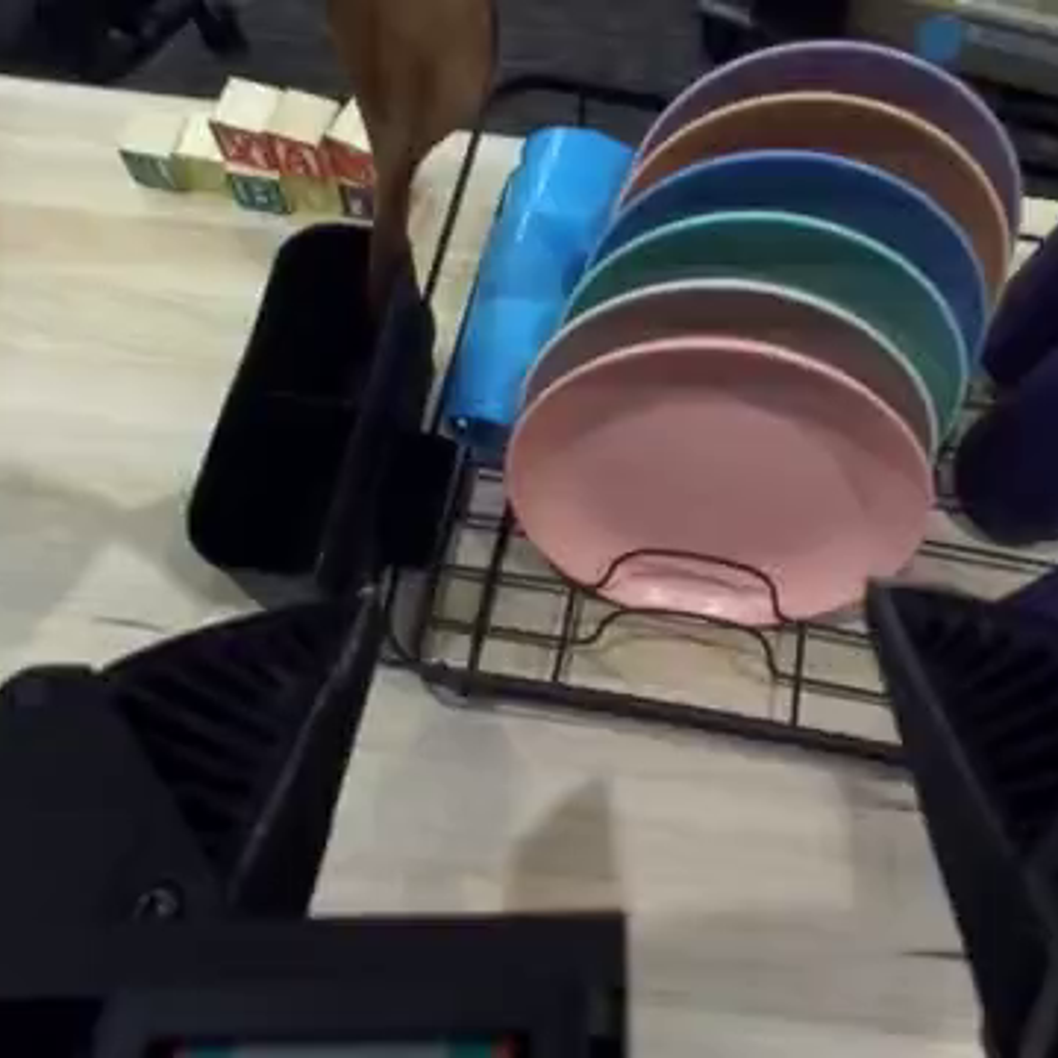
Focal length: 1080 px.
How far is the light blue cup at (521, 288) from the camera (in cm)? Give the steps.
Physical size ≈ 16.1 cm
Edge pixels: (462, 438), (585, 129)
Size in pixels = √((585 − 462)² + (438 − 129)²) = 333 px
Depth = focal length × physical size ÷ size in pixels = 1080 × 16.1 ÷ 333 = 52.2 cm
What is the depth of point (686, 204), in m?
0.42
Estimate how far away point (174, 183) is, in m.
0.59
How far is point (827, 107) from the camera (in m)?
0.41
